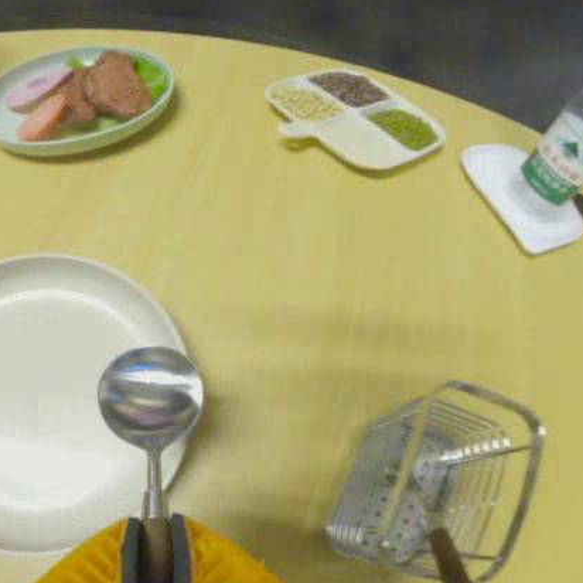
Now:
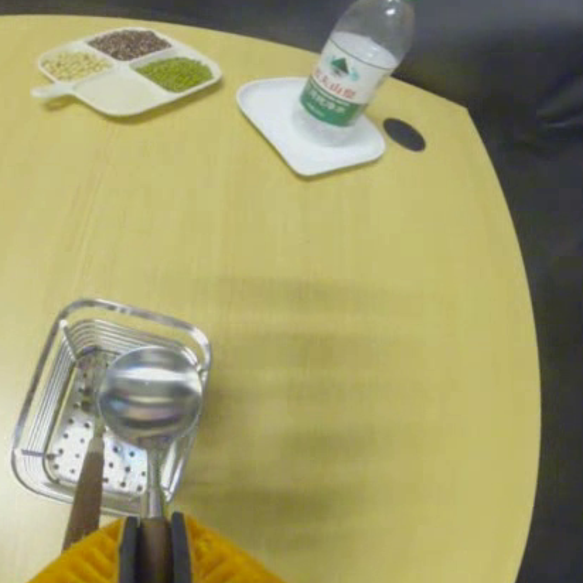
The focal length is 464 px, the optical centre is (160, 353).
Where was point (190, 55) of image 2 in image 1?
[410, 110]
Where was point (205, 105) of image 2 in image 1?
[437, 166]
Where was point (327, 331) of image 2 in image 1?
[548, 405]
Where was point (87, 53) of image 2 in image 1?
[314, 92]
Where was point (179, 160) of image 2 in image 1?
[427, 223]
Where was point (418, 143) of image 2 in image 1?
out of view
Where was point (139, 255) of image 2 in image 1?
[406, 320]
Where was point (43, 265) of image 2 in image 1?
[316, 320]
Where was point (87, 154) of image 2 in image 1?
[342, 205]
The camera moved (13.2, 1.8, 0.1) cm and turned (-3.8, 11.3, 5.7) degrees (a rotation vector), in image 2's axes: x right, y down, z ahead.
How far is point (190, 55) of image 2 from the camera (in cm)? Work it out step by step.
Match in image 1: (410, 110)
Lens distortion: too large to triangulate
Depth by eye ≈ 40.3 cm
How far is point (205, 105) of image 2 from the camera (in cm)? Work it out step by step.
Match in image 1: (437, 166)
Lens distortion: too large to triangulate
Depth by eye ≈ 39.2 cm
